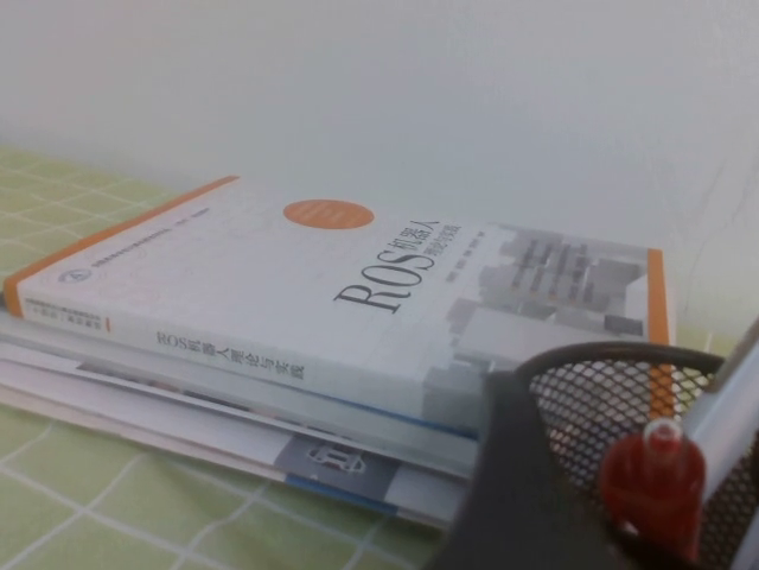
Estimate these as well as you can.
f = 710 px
**Question:** For an observer way out past the red cap at (650, 485) and the books, facing the camera, which would be the background object, the red cap at (650, 485) or the books?
**Answer:** the red cap

**Question:** If the red cap at (650, 485) tows the books behind it, which way is the pair heading in the image, left or right?
**Answer:** right

**Question:** With two side-by-side cameras at this spot, which would have the smaller pixel offset between views: the red cap at (650, 485) or the books?
**Answer:** the books

**Question:** If y coordinates were measured upward from the bottom edge of the photo, which of the books or the red cap at (650, 485) would have the smaller y?
**Answer:** the red cap

**Question:** If x runs from the photo's left edge rightward, is the red cap at (650, 485)'s x minus the books's x positive?
**Answer:** yes

